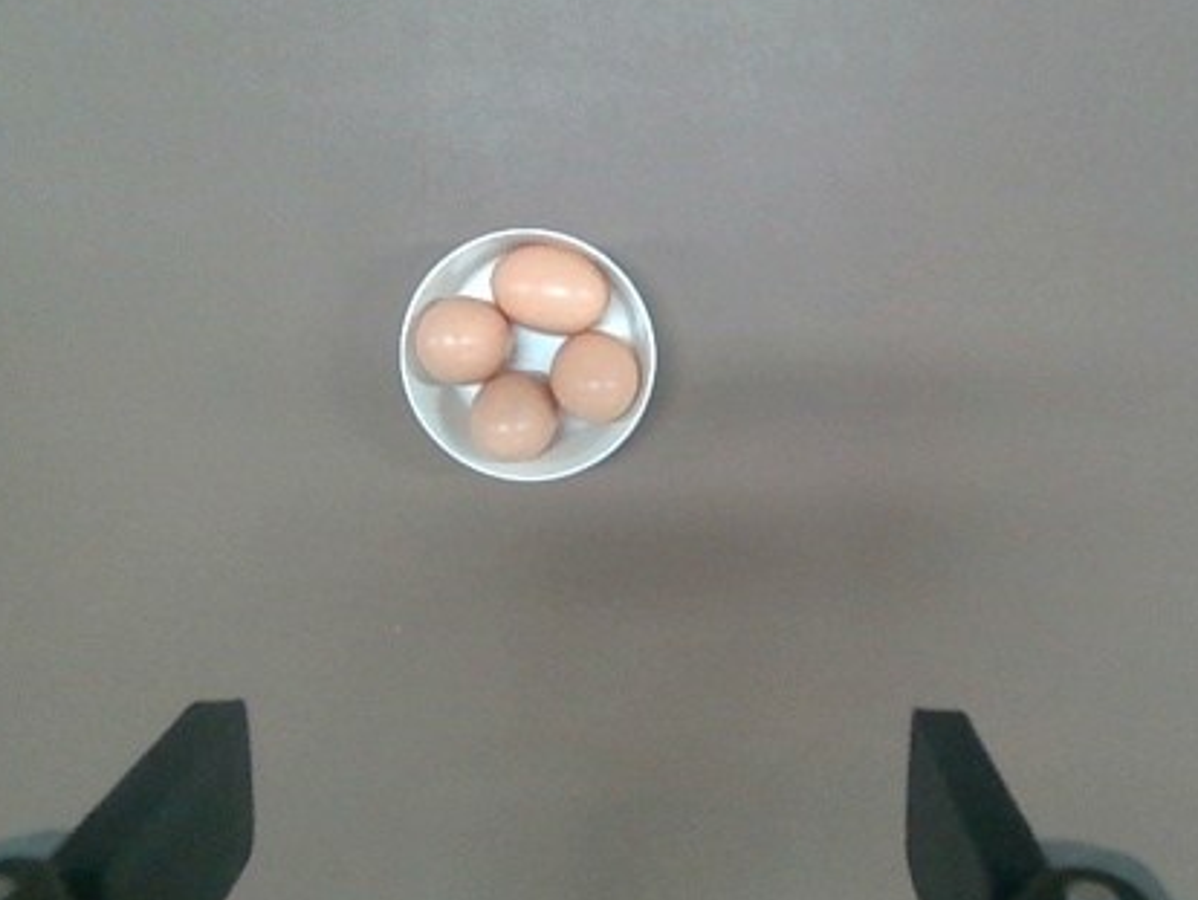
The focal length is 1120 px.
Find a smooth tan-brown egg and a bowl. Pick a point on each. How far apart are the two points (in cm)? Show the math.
Smooth tan-brown egg: at (513, 412), depth ≈ 52.6 cm
Bowl: at (441, 409), depth ≈ 53.9 cm
Gap across the image ≈ 3.7 cm
Depth gap = 53.9 − 52.6 = 1.3 cm
Distance = √(gap across the image² + depth gap²) = √(3.7² + 1.3²) = 3.9 cm
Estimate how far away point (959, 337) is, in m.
0.569
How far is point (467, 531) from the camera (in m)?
0.584
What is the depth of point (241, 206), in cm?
56.1
